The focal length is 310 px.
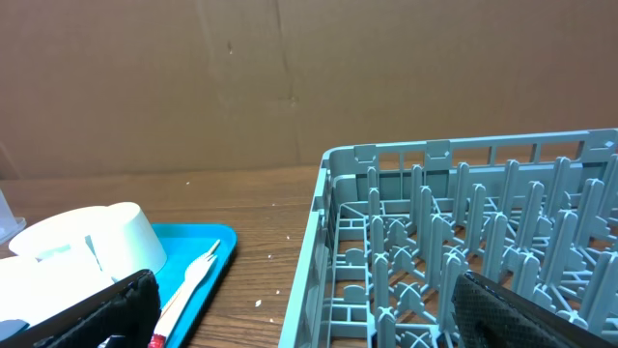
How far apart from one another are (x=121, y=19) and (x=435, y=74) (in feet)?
1.93

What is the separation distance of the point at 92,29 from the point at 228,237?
516 mm

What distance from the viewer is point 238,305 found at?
1.098 feet

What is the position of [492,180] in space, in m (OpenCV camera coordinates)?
(0.245, 0.010, 0.408)

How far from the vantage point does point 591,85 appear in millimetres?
506

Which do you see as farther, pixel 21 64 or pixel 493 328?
pixel 21 64

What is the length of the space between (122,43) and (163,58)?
8.9cm

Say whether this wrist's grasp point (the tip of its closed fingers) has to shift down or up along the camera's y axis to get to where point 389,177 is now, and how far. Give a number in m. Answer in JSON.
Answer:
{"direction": "up", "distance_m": 0.028}

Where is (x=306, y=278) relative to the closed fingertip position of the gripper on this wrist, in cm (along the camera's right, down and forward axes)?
(0.0, 3.8, 12.0)

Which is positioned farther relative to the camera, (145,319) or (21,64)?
(21,64)

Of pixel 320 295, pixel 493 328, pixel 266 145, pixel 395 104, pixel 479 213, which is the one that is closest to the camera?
pixel 493 328

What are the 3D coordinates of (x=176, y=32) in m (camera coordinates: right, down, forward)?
(-0.242, -0.261, 0.578)

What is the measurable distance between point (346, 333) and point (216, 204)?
341mm

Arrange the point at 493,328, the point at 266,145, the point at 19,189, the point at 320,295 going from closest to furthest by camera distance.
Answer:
the point at 493,328
the point at 320,295
the point at 266,145
the point at 19,189

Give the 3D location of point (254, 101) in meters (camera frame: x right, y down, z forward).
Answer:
(-0.101, -0.140, 0.612)

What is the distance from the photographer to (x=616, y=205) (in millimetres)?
382

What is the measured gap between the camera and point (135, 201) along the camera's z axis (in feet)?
1.99

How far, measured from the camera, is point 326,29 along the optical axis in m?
0.54

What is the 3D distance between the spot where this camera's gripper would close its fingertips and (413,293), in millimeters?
238

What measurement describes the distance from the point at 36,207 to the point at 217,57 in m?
0.49

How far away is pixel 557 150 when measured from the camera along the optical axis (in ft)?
1.80

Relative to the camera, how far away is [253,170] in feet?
2.18

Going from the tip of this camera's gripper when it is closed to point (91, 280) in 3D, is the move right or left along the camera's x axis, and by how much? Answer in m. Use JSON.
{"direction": "left", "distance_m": 0.250}

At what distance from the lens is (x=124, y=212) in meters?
0.38

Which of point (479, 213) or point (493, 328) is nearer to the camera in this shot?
point (493, 328)

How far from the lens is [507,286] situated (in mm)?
307

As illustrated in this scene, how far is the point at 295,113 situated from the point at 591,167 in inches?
17.68
